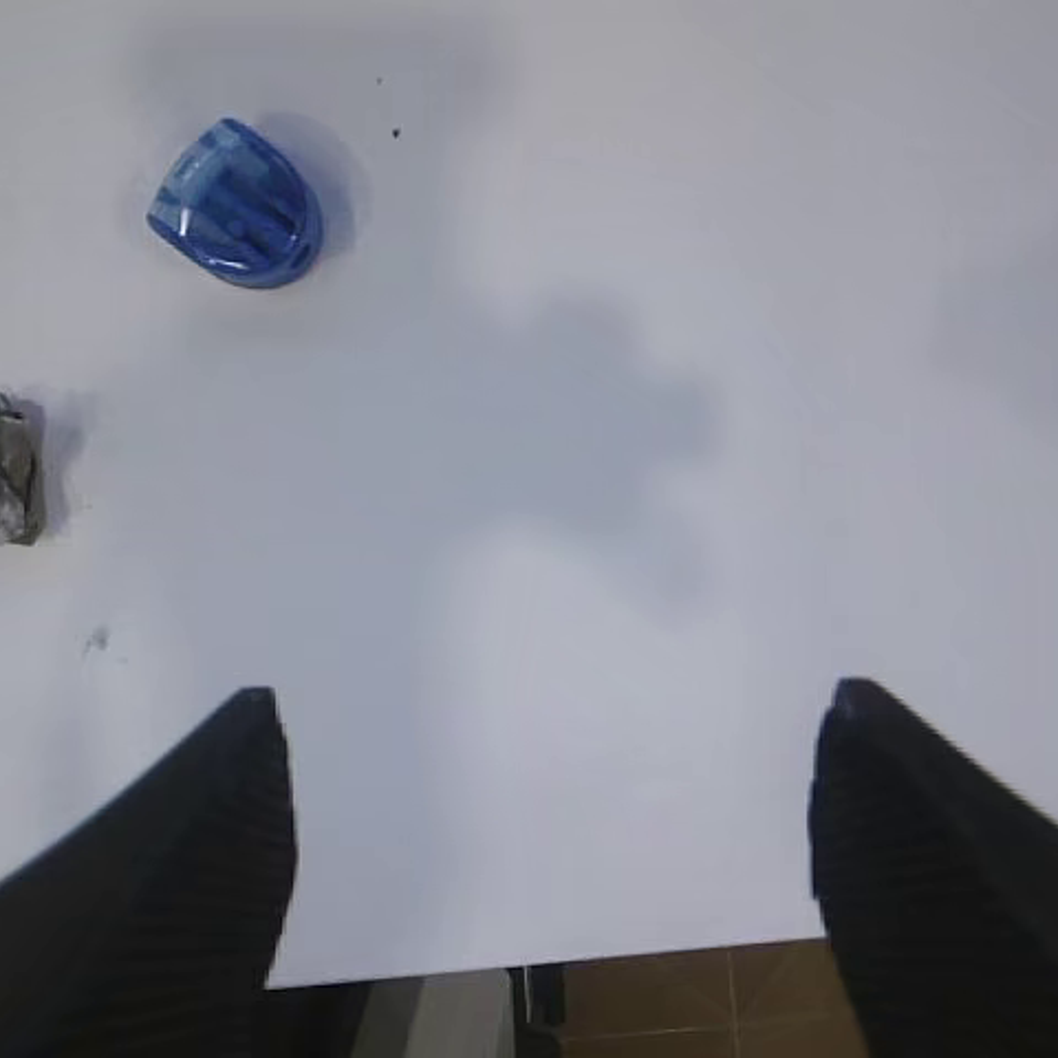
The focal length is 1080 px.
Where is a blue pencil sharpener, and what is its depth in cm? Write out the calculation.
Position in the image: (234, 208)
Opposite edges: (179, 161), (310, 266)
Size in the image = sqrt((310 - 179)**2 + (266 - 161)**2) = 168 px
True size ~ 4.1 cm
Depth = focal length * true size / size in the image = 1080 * 4.1 / 168 = 26.4 cm
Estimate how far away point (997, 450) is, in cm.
29.2
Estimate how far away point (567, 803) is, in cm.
29.1
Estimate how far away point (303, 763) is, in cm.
29.1
